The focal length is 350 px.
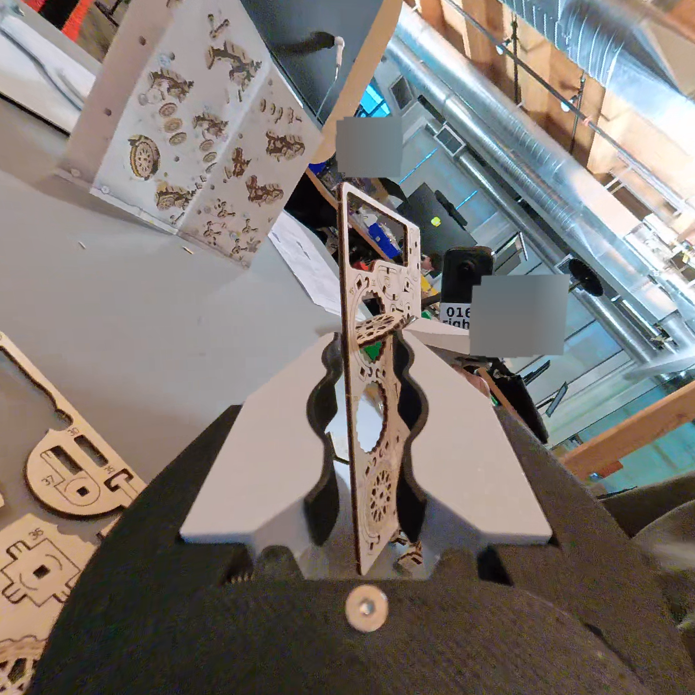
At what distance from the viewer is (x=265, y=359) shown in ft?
1.02

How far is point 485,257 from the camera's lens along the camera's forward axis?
0.30 m

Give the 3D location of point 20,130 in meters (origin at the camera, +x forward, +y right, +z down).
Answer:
(0.262, -0.215, -0.142)

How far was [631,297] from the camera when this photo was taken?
177.08 inches

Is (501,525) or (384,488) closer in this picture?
(501,525)

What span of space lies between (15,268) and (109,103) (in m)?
0.14

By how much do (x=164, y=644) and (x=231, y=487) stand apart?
28mm

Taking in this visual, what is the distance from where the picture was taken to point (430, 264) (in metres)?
4.45

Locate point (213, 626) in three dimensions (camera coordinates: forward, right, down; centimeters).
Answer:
(4.7, -1.8, 3.8)

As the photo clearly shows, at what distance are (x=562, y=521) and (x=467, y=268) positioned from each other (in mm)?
273

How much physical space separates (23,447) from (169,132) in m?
0.24

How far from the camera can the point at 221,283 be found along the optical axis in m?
0.34

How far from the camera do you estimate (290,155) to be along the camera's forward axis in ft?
1.22

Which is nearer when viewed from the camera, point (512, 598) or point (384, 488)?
point (512, 598)

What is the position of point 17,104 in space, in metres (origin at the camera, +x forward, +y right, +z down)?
(0.279, -0.230, -0.169)

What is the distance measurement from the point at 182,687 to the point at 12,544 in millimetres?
110

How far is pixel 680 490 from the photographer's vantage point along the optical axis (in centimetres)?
28.1

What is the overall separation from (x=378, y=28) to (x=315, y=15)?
0.11m

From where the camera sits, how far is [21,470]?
0.13 m

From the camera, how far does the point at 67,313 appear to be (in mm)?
190
